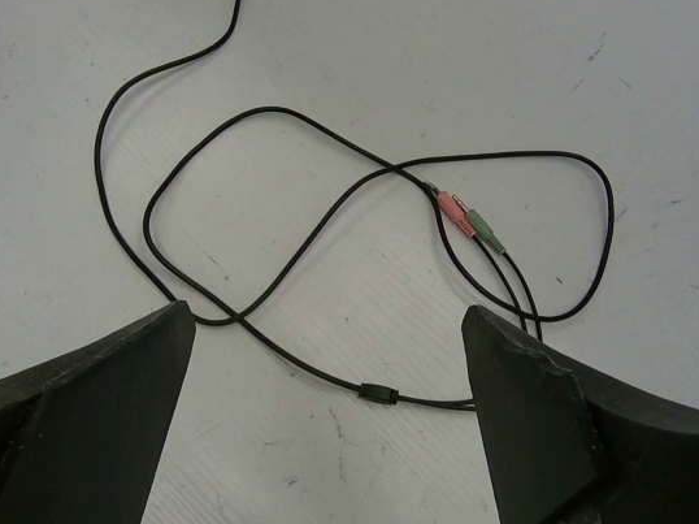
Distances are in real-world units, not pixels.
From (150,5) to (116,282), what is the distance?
20.2cm

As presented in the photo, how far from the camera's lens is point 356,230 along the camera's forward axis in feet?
1.019

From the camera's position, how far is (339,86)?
0.345m

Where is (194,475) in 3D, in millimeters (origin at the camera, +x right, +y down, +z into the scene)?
(-79, 108, 256)

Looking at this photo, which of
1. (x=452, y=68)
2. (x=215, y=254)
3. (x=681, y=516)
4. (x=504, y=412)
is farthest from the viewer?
(x=452, y=68)

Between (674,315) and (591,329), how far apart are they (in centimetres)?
5.8

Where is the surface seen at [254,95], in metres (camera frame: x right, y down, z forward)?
(-0.063, -0.110, 0.335)

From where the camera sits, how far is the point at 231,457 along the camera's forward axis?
0.855ft

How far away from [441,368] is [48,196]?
249mm

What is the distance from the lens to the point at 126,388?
0.347 feet

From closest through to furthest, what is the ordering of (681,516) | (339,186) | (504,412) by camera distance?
1. (681,516)
2. (504,412)
3. (339,186)

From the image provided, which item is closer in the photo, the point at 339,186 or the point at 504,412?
the point at 504,412

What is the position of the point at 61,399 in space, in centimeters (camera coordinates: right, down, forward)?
(-4.6, 2.2, 8.1)

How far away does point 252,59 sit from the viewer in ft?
1.131

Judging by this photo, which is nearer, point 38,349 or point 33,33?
point 38,349

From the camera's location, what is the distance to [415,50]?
36.3cm

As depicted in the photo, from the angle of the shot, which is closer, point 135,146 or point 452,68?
point 135,146

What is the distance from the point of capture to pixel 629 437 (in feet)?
0.222

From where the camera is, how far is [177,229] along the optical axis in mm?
298

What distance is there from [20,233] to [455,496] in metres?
0.281

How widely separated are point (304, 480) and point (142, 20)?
31.4 cm

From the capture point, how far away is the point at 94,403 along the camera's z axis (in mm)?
92

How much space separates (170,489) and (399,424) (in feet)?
0.398
